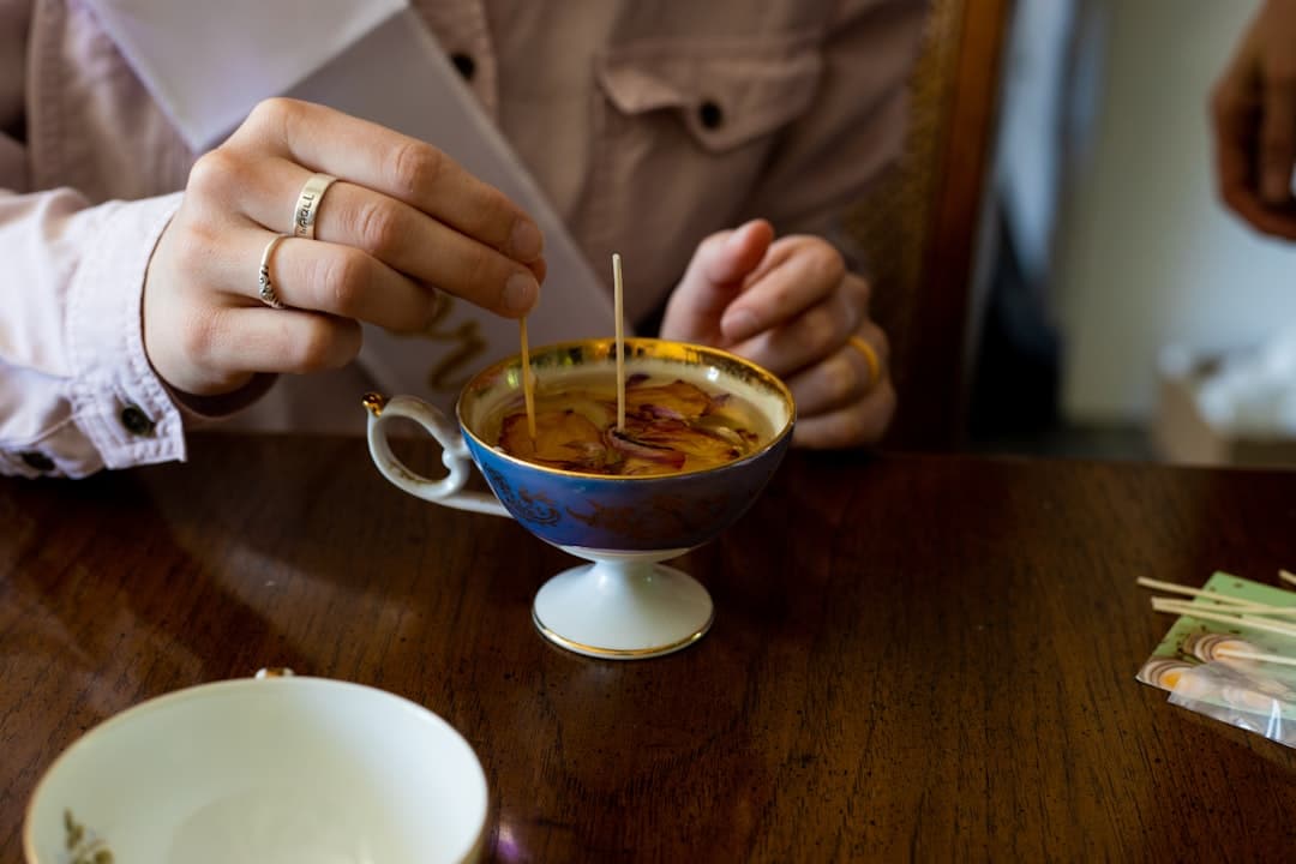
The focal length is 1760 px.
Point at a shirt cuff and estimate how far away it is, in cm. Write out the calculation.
Position in the image: (118, 342)
Endpoints: (115, 202), (124, 467)
Apparent size = sqrt((124 - 115)^2 + (467 - 202)^2) = 265 px
Physical size: about 8.3 cm
Depth = focal length * physical size / apparent size = 1760 * 8.3 / 265 = 55.1 cm
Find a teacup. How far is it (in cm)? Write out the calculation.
Position in the image: (599, 502)
Endpoints: (370, 420), (724, 528)
Apparent size = sqrt((724 - 370)^2 + (528 - 420)^2) = 370 px
Physical size: about 10.4 cm
Depth = focal length * physical size / apparent size = 1760 * 10.4 / 370 = 49.5 cm
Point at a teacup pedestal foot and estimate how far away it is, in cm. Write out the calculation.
Position in the image: (622, 606)
Endpoints: (532, 607), (713, 606)
Apparent size = sqrt((713 - 532)^2 + (607 - 606)^2) = 181 px
Physical size: about 5.2 cm
Depth = focal length * physical size / apparent size = 1760 * 5.2 / 181 = 50.6 cm
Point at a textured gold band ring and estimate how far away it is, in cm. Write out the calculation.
Position in the image: (264, 275)
Endpoints: (269, 306), (271, 238)
Apparent size = sqrt((271 - 269)^2 + (306 - 238)^2) = 68 px
Physical size: about 2.0 cm
Depth = focal length * physical size / apparent size = 1760 * 2.0 / 68 = 51.8 cm
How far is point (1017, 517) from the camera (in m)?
0.573
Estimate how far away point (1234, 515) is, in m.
0.573
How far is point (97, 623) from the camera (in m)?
0.509
